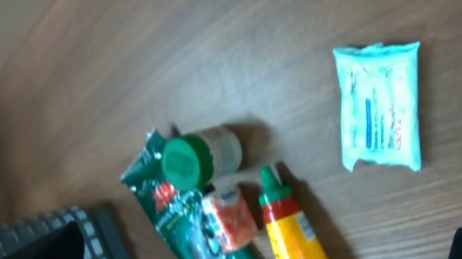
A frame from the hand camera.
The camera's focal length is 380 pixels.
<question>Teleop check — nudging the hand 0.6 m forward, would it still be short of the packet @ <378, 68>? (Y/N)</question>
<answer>N</answer>
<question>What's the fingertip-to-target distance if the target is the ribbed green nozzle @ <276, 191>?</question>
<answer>0.346 m</answer>
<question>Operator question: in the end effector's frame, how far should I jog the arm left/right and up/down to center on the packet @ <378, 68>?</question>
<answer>0.104 m to the right and 0.046 m down</answer>
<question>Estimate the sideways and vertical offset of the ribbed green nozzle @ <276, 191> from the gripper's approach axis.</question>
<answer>0.009 m to the right and 0.198 m down</answer>
